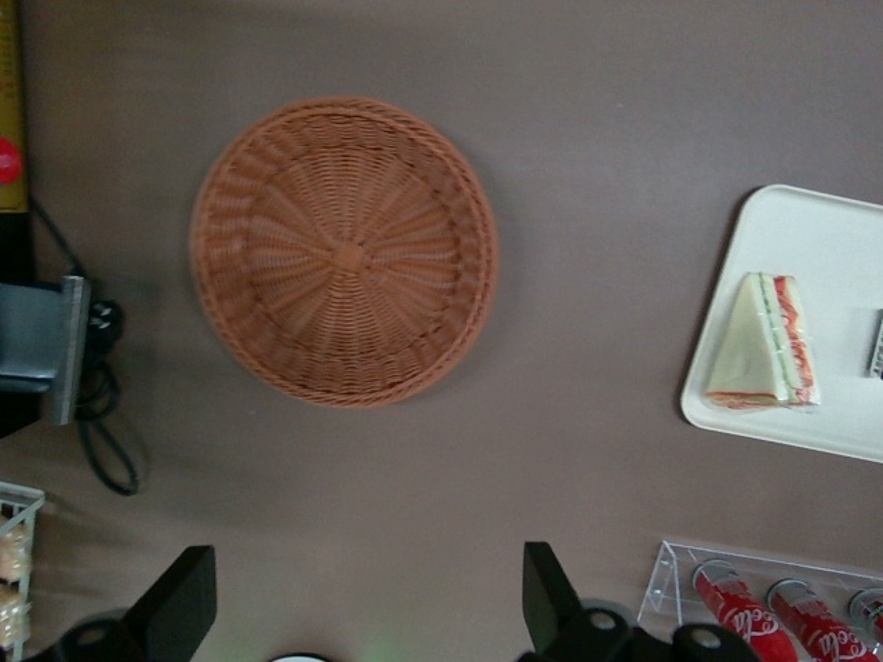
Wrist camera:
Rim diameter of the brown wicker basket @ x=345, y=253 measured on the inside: 10.8 inches
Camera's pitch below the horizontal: 78 degrees
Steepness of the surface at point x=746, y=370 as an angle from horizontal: 87 degrees
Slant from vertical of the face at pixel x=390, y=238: 89 degrees
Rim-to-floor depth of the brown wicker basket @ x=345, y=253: 1.6 inches
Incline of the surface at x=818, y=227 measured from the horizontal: 0 degrees
